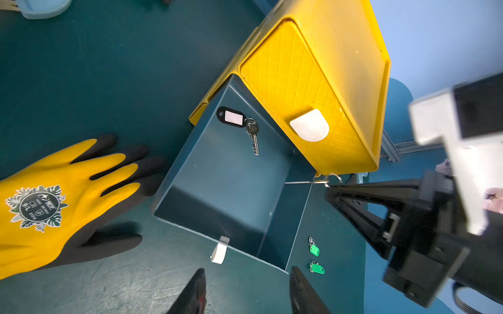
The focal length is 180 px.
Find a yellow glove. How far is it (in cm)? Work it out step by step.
Location: (69, 193)
Opposite edges: (66, 148), (90, 260)
Size in the image = √((90 − 66)² + (260 − 148)²) = 115 px
True size ≈ 12.0 cm
Depth = focal length × true size ÷ size in the image = 180 × 12.0 ÷ 115 = 18.8 cm
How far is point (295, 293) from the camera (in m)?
0.077
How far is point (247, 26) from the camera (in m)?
0.398
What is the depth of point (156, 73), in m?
0.274
